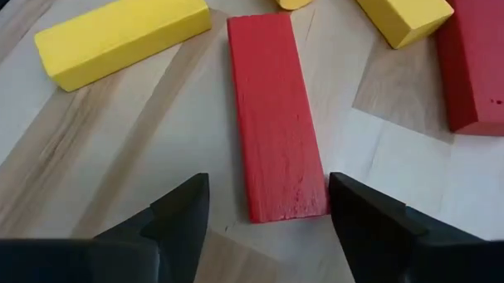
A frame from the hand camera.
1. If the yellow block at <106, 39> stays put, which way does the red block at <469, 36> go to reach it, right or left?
left
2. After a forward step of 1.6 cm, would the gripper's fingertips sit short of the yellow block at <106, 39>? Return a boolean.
true
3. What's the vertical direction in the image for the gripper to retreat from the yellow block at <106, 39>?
down
